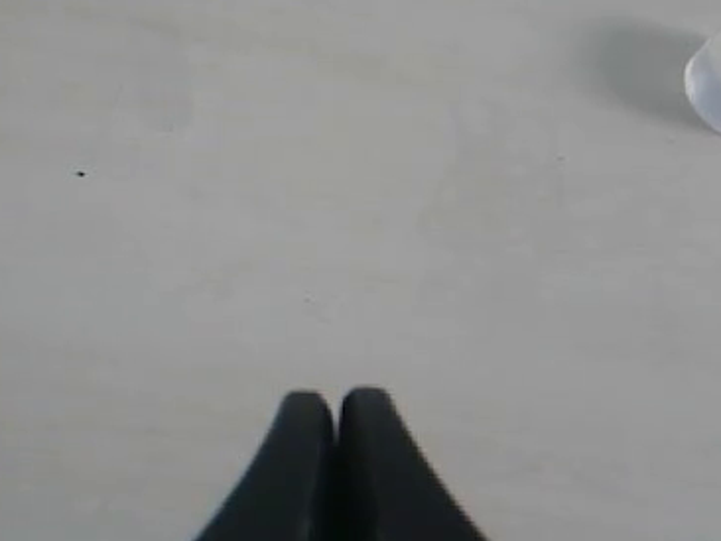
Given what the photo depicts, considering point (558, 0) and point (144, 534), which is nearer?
point (144, 534)

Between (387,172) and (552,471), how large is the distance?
17.3cm

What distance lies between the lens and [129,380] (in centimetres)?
44.5

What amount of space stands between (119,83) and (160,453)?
0.652 ft

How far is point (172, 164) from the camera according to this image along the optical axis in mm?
496

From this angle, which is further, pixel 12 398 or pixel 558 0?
pixel 558 0

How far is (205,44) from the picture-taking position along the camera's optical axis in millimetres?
532

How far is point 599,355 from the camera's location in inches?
19.63

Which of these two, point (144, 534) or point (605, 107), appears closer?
point (144, 534)

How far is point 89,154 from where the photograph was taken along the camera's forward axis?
0.489m

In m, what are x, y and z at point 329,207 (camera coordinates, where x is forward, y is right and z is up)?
(0.504, -0.016, 0.033)

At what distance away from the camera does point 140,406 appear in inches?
17.38

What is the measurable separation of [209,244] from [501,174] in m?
0.166

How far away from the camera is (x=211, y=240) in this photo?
1.583ft

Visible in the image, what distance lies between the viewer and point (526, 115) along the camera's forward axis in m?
0.554

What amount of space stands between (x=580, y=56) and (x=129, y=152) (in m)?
0.275

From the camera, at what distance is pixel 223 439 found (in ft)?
1.454

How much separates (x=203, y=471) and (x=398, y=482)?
13.98 inches

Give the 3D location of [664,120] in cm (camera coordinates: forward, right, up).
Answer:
(57.2, 17.9, 8.8)

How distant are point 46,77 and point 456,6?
0.796 feet

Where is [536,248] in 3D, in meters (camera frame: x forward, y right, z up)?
(0.518, 0.094, 0.012)
